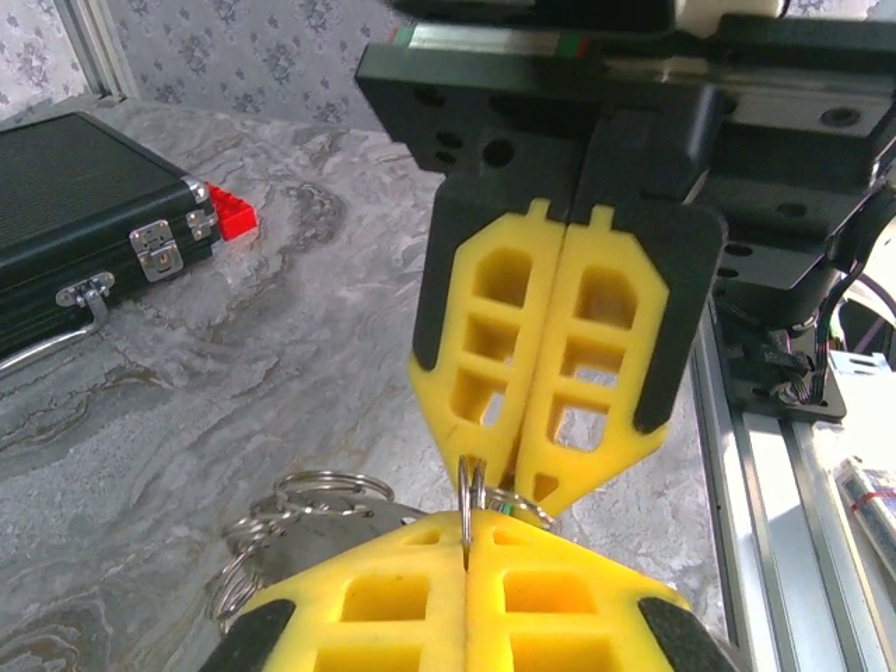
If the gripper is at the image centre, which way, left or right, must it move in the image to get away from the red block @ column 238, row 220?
right

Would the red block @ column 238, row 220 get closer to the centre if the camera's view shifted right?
no

